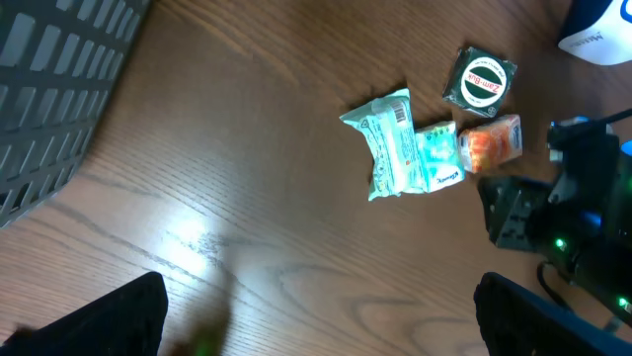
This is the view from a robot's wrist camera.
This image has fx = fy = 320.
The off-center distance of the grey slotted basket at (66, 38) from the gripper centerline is 6 inches left.
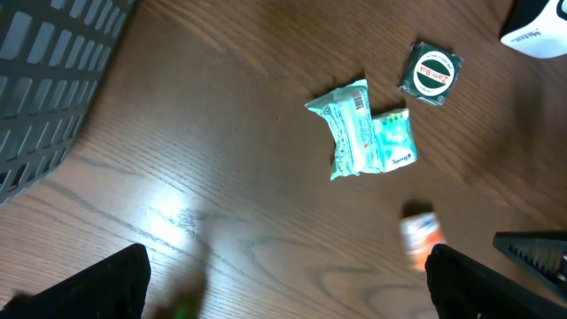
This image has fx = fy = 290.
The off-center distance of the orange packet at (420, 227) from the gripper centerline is 8 inches right.
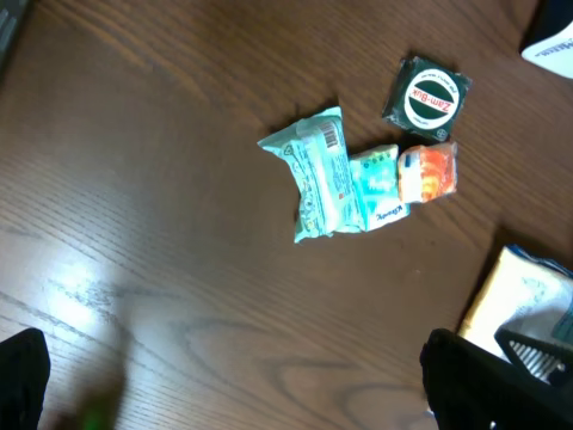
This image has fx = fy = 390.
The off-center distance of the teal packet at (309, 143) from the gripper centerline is 3 inches right.
